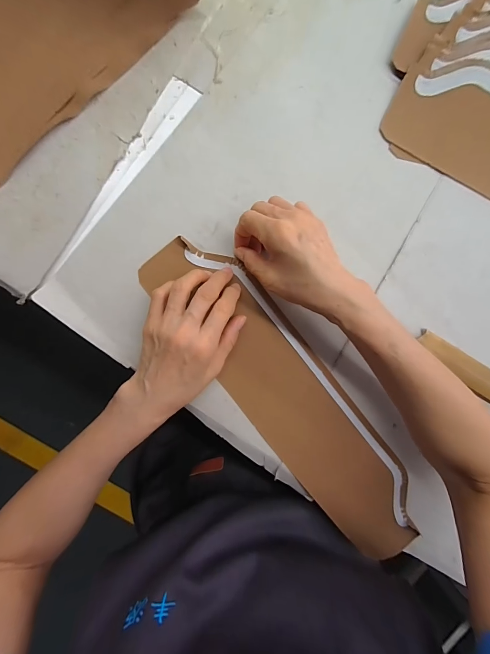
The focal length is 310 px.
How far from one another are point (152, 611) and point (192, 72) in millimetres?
477

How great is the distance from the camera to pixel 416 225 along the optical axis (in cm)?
33.8

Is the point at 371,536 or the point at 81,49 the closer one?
the point at 81,49

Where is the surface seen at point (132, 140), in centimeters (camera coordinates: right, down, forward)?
(-11.5, -19.1, 31.4)

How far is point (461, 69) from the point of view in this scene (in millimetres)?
317

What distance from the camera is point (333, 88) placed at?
0.319 meters

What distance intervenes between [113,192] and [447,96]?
1.199 feet

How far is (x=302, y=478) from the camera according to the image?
1.095ft

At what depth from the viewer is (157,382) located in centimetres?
28.1

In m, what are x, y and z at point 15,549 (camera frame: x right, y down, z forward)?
(-0.216, 0.210, 0.290)

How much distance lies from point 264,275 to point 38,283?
0.226 metres

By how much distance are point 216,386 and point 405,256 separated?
250 millimetres

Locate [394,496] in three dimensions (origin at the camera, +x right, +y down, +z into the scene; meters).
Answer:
(0.166, 0.188, 0.340)

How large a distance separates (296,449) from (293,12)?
1.498 ft

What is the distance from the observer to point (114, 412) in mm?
289

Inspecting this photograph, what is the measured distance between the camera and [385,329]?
0.837 feet

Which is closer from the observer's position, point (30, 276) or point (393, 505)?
point (30, 276)

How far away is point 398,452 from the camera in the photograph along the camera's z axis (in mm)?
346

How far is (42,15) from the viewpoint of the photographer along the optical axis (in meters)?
0.269

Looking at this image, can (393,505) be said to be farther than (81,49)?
Yes

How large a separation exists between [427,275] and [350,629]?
0.326m
